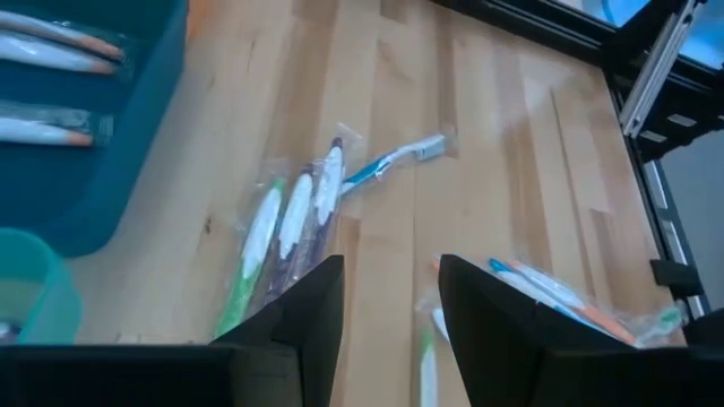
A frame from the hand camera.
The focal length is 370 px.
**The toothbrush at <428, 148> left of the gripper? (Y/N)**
N

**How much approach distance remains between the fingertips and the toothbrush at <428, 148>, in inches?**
9

